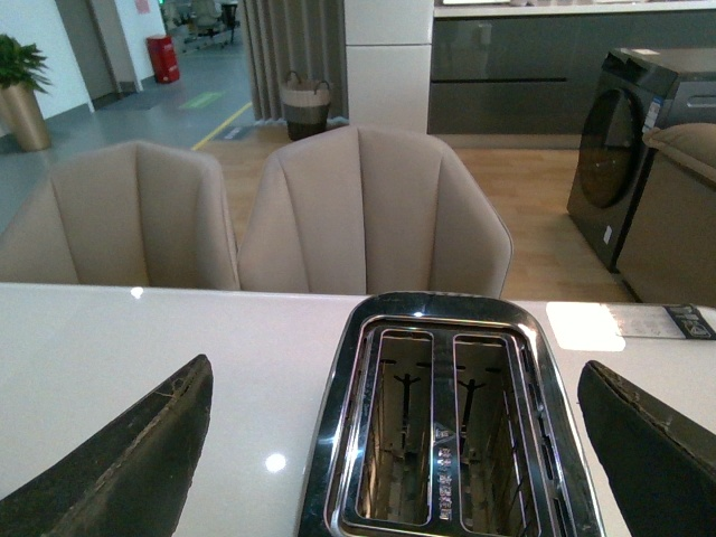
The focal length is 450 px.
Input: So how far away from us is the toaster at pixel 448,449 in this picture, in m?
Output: 0.252 m
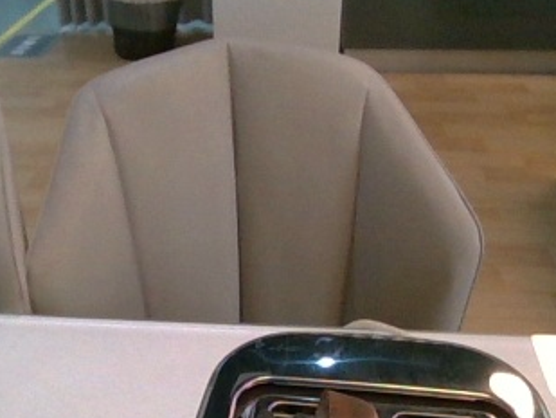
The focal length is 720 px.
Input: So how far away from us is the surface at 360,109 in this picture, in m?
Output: 0.856 m
